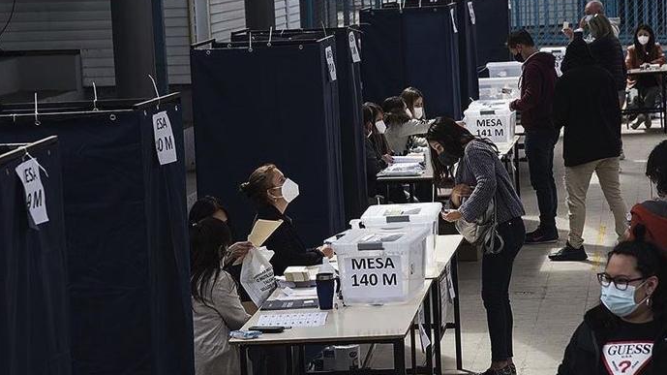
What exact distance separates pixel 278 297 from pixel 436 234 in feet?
4.45

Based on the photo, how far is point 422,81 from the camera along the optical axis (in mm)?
16247

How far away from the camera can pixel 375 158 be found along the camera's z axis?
13.0 m

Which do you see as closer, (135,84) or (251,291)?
(251,291)

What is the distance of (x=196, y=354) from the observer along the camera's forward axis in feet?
26.0

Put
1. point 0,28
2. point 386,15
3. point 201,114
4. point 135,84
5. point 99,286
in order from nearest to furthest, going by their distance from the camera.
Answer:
point 99,286
point 201,114
point 135,84
point 386,15
point 0,28

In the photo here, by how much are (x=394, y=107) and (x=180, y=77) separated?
21.2 feet

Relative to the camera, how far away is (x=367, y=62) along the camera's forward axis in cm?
1619

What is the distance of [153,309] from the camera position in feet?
22.4

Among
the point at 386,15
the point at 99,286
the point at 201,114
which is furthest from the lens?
the point at 386,15

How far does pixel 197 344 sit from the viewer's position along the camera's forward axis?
7948 millimetres

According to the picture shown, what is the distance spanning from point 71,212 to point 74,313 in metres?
0.48

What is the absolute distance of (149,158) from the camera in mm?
6772

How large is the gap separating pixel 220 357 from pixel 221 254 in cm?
57

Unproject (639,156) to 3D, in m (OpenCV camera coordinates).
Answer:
(3.93, -0.40, 18.51)

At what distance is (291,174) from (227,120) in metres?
0.59

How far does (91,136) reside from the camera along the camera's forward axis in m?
6.70

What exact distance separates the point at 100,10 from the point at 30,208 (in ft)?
50.5

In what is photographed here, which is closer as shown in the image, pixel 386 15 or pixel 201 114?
pixel 201 114

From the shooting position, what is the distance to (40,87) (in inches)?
810

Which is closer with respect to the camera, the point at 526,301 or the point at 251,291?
the point at 251,291

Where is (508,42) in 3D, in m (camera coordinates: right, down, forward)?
(1.73, -1.44, 14.27)

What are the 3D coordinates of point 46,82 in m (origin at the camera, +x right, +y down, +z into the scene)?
(-4.06, -1.48, 20.47)
